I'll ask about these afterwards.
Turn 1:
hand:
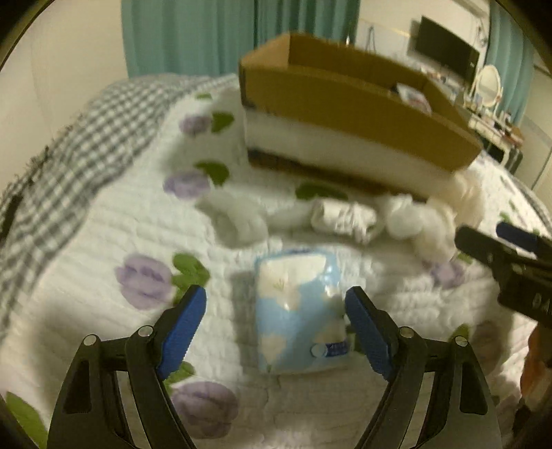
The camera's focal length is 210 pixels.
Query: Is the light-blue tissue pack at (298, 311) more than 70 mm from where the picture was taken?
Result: Yes.
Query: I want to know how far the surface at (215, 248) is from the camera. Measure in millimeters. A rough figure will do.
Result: 157 mm.
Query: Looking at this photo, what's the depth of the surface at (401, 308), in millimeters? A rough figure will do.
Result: 130 mm.
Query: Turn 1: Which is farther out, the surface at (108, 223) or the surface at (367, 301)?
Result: The surface at (108, 223).
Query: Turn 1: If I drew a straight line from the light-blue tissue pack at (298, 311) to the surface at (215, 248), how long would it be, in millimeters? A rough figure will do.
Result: 80 mm.
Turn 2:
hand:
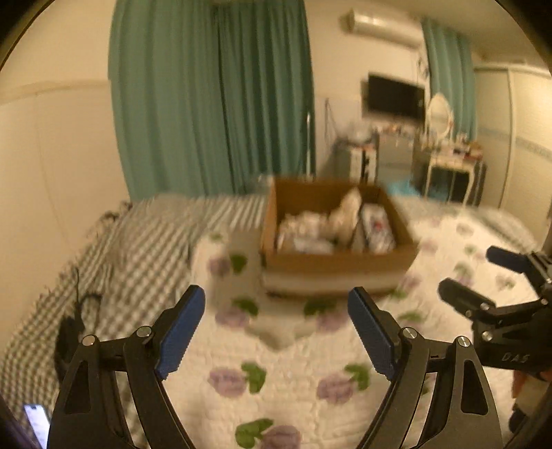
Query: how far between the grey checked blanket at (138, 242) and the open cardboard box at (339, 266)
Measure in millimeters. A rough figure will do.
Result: 312 mm.
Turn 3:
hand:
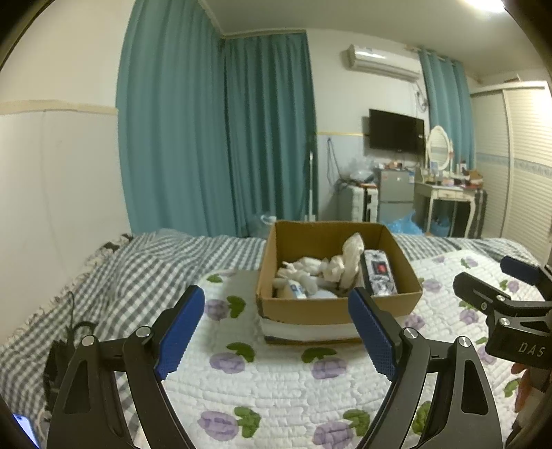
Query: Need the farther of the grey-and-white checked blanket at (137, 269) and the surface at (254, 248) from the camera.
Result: The surface at (254, 248).
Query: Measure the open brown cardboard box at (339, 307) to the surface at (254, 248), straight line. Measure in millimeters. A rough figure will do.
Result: 353 mm.
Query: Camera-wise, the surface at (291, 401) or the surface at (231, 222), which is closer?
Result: The surface at (291, 401).
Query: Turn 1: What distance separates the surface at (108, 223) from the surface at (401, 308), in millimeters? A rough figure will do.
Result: 243 mm.
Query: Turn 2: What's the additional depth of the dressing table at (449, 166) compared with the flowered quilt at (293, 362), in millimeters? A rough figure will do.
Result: 1328 mm.
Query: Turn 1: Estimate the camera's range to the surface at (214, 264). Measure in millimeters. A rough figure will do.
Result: 150 mm.
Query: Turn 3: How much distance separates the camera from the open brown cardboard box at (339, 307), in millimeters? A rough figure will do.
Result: 228 mm.
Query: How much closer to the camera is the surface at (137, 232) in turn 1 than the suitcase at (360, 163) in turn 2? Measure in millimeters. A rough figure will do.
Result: 1523 mm.
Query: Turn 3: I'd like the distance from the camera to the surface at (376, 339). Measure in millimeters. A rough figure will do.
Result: 74 mm.
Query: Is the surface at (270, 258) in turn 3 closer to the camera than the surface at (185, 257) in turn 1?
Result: No.
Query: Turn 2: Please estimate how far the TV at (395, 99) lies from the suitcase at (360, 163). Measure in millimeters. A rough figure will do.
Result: 935 mm.
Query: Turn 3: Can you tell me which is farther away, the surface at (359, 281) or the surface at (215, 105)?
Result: The surface at (215, 105).
